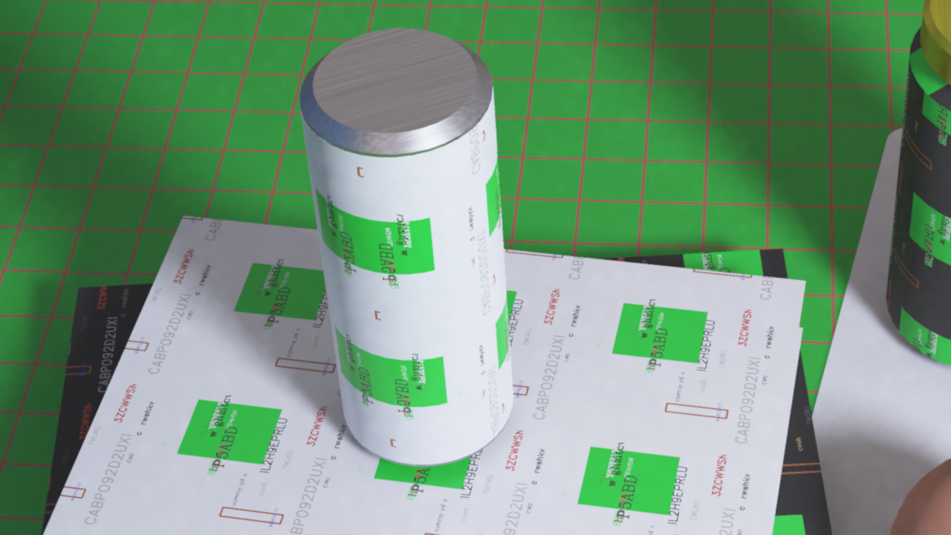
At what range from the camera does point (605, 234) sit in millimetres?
832

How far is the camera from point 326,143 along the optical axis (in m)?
0.611

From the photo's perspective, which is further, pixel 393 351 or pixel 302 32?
pixel 302 32

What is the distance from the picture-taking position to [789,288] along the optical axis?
0.743 m

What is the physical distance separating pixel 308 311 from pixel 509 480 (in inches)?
3.94

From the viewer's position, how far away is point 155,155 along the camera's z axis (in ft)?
2.880

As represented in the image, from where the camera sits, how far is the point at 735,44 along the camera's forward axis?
0.907m

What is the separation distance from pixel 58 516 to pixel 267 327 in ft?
0.318

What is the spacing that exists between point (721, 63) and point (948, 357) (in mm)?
185

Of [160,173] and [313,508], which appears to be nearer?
[313,508]

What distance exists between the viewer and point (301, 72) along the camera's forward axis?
910 mm

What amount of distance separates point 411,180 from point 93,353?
20.3 cm

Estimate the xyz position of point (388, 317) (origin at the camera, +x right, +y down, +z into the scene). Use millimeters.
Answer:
(-25, 14, 648)

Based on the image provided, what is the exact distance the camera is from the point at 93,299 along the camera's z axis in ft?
2.595

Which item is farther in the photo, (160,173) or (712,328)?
(160,173)

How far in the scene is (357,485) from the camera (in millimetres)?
693

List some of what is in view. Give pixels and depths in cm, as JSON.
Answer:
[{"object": "can", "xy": [411, 242], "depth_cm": 62.7}]

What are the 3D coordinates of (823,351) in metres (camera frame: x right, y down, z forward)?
(0.120, 0.029, 0.784)
